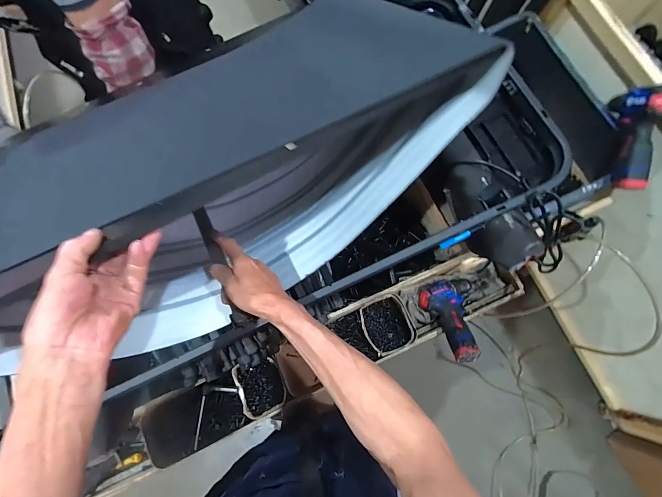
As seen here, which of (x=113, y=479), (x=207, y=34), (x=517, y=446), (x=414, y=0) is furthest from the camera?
(x=517, y=446)

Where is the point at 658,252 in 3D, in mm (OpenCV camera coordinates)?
(764, 9, 772)

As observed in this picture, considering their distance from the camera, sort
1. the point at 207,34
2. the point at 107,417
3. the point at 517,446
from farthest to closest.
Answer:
the point at 517,446
the point at 207,34
the point at 107,417

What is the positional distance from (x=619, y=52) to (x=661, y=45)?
0.629m

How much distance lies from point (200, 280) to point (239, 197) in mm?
210

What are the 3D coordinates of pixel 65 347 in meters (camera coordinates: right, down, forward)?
(-0.219, 0.081, 0.273)

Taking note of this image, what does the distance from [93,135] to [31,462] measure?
18.61 inches

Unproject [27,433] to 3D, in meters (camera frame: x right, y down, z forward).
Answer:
(-0.237, 0.145, 0.259)

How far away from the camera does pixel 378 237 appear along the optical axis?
87.3cm

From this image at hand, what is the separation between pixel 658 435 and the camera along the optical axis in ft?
3.674

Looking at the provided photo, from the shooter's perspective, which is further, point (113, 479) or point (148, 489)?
point (148, 489)

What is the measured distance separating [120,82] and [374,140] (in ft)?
1.803

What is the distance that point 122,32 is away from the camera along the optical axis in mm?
637

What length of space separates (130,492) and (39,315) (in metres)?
1.071

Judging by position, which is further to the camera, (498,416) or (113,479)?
(498,416)

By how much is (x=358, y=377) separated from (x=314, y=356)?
65 millimetres

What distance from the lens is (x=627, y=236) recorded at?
0.903 m

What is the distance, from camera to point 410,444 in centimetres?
32.5

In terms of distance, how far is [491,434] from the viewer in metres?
1.295

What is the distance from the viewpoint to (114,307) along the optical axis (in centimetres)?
31.8

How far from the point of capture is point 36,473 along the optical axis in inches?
10.24

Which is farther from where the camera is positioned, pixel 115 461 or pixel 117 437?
pixel 115 461

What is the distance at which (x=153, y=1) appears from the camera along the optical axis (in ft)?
2.543
